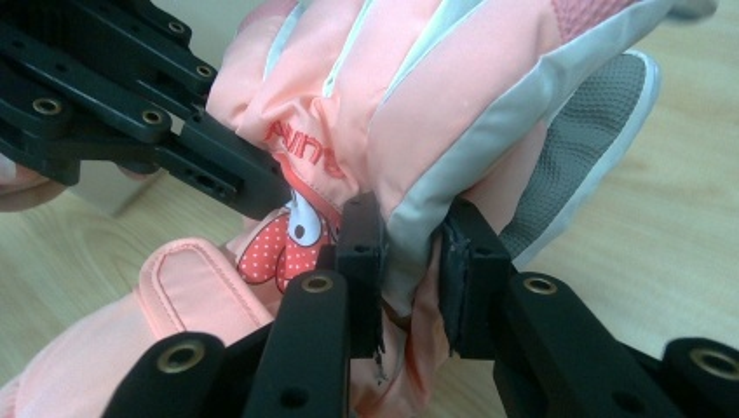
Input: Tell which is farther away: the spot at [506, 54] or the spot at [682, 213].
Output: spot at [682, 213]
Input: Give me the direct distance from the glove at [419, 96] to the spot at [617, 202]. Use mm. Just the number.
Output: 190
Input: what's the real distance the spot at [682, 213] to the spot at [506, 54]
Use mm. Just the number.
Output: 200
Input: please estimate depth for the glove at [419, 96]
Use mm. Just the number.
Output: 75
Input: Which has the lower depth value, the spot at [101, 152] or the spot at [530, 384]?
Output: spot at [530, 384]
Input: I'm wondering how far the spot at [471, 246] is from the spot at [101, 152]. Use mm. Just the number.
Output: 101
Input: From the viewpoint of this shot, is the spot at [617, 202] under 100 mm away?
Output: no
